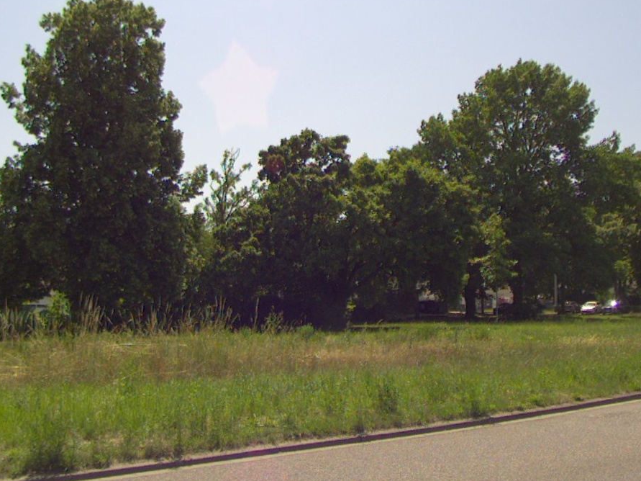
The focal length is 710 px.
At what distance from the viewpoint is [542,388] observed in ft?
33.3

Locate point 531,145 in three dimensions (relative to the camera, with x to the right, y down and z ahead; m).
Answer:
(18.22, -7.84, 63.27)

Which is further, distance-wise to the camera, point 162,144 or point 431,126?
point 431,126

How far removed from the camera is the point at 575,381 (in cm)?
1088

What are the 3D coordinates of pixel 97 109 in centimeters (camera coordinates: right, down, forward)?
(-906, -510, 2842)

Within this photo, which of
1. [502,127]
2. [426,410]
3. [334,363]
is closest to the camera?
[426,410]

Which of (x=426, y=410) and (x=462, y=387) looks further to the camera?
(x=462, y=387)

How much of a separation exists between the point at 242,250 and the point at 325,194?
8494 millimetres

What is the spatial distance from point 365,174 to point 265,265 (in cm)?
803

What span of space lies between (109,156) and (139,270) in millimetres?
4537

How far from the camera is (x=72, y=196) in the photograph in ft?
93.0

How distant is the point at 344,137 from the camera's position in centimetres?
4206

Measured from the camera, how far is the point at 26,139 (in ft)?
101

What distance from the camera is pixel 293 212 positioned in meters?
41.8

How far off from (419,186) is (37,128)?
65.7 ft

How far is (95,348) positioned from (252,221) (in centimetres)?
3237

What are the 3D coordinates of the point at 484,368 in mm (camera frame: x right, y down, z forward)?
(2888, 2181, 12685)

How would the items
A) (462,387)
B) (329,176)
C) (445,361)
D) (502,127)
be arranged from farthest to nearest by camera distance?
(502,127)
(329,176)
(445,361)
(462,387)

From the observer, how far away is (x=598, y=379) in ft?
36.5

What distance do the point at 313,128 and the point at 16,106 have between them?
1740 centimetres

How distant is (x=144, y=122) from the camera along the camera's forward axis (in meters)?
29.9

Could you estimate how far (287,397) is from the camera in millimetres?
8405

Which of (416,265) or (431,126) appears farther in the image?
(431,126)
